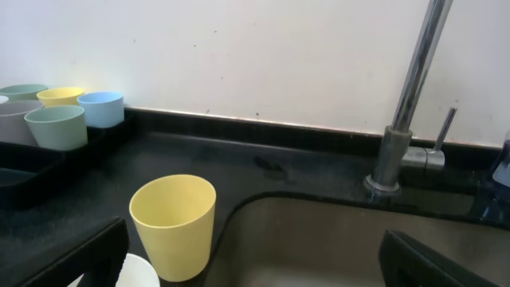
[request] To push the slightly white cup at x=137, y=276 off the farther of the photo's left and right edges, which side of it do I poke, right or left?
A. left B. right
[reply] A. left
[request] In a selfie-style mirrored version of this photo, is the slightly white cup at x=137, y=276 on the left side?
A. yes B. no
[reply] B. no
